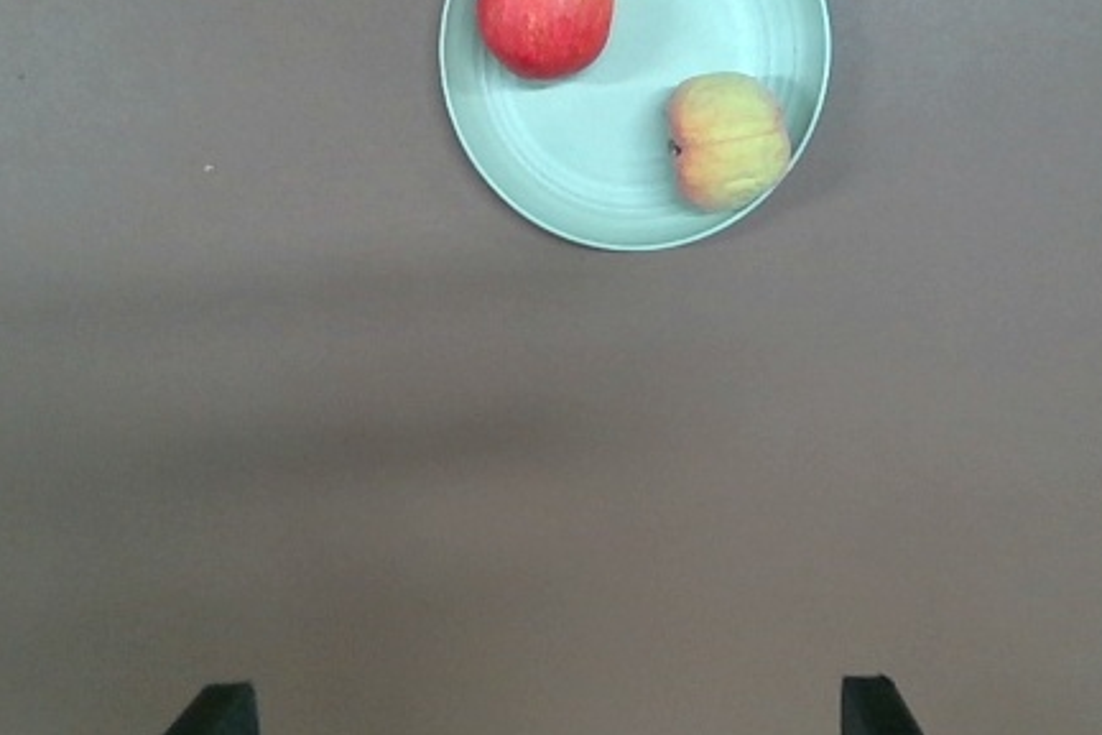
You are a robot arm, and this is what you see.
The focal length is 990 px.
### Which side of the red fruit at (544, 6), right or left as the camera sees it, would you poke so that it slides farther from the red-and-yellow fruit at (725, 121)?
Right

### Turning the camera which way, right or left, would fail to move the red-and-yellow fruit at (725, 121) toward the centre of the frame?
Left

